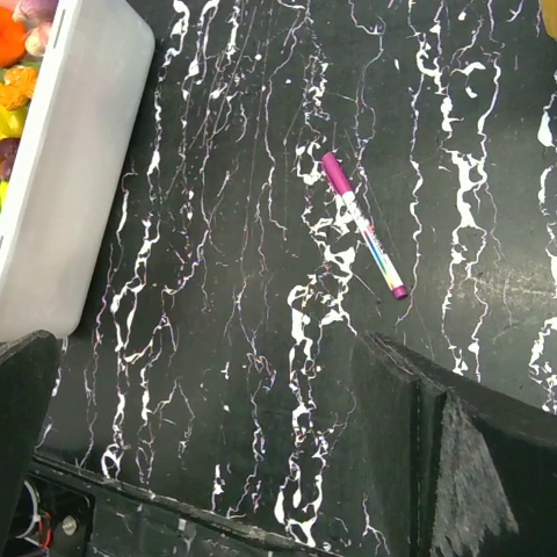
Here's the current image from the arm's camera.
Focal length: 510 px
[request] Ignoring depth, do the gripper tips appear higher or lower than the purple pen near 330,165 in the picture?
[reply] Lower
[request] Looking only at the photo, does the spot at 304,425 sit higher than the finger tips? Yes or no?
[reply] No
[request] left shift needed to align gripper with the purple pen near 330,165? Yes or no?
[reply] No
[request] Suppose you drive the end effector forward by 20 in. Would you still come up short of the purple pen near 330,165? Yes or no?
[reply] No
